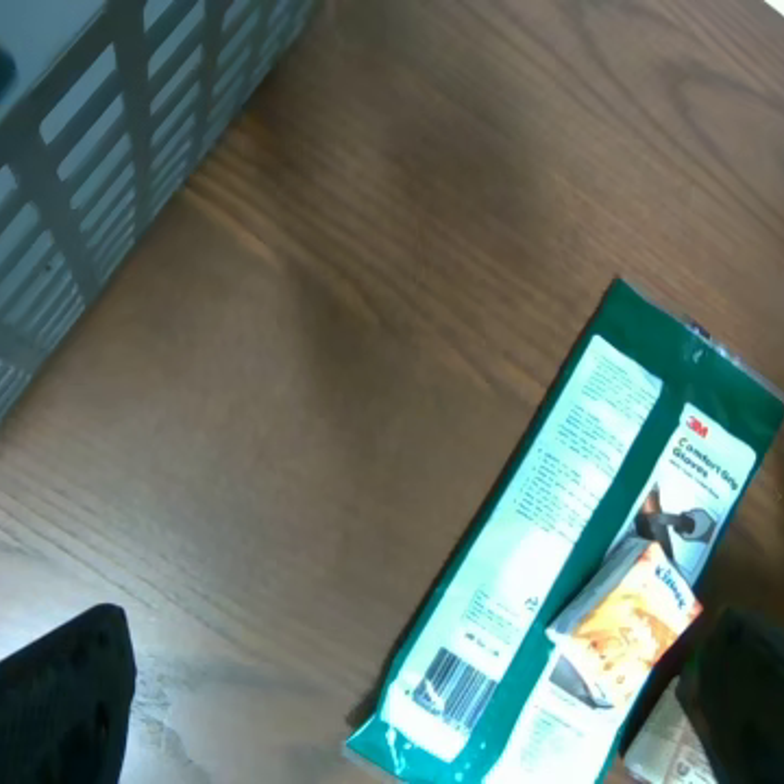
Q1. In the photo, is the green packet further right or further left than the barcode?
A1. right

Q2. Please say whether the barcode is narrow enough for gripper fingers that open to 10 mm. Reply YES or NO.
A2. NO

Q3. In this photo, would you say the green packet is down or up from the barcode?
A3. up

